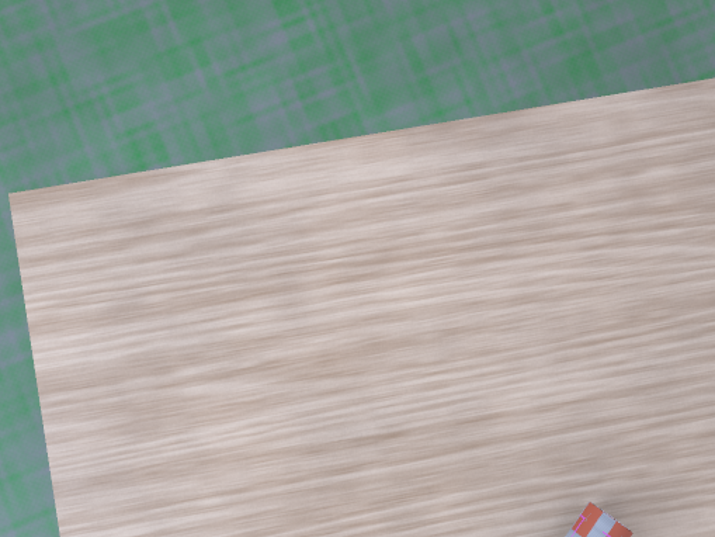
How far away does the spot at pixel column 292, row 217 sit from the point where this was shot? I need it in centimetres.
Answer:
about 30.8 centimetres
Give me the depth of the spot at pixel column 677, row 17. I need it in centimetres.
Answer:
about 31.6 centimetres
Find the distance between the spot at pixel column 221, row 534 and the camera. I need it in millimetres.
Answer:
about 298 millimetres
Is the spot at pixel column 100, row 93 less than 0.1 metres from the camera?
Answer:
no
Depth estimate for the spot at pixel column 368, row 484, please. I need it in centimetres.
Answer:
about 29.9 centimetres
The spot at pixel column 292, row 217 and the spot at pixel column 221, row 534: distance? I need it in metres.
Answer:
about 0.119 metres
